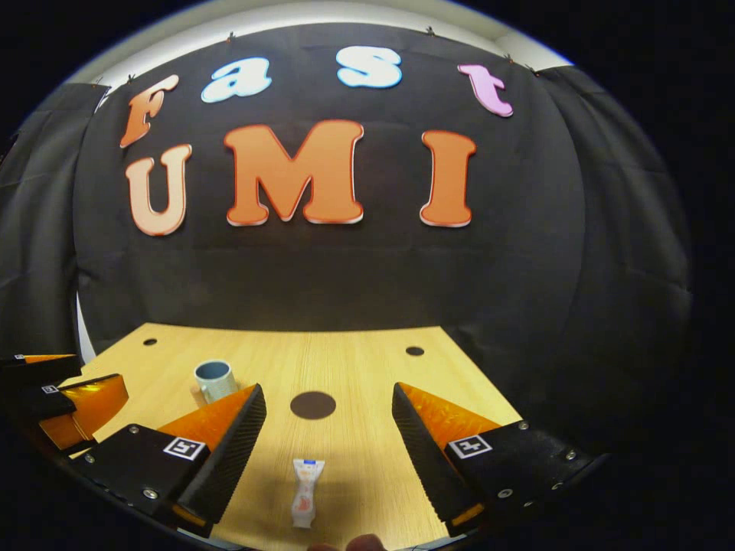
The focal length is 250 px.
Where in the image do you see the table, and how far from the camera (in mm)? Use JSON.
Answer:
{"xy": [370, 360], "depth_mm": 556}

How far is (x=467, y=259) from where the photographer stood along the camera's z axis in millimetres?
678

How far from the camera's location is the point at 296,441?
289 mm

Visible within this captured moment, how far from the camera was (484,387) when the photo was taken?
1.428ft

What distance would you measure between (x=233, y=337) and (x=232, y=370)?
17.8 cm

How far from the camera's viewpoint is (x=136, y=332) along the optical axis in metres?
0.52

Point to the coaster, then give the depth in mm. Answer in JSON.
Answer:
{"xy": [313, 404], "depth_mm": 388}

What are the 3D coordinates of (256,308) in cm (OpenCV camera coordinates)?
(-30.4, 10.5, 62.5)

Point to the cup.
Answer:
(215,379)

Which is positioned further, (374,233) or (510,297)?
(510,297)

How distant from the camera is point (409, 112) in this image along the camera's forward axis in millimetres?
517

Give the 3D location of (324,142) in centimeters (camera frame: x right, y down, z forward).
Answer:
(-9.1, -37.0, 51.4)

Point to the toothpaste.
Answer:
(306, 489)

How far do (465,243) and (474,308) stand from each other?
0.780ft

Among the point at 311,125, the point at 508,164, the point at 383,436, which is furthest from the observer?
the point at 508,164

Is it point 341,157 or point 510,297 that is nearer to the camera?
point 341,157

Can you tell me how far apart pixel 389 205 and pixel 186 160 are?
1.861 ft

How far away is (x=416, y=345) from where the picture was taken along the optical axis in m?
0.63

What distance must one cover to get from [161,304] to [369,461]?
29.28 inches

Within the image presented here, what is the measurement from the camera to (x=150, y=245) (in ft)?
1.62

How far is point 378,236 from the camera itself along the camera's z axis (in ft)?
2.02
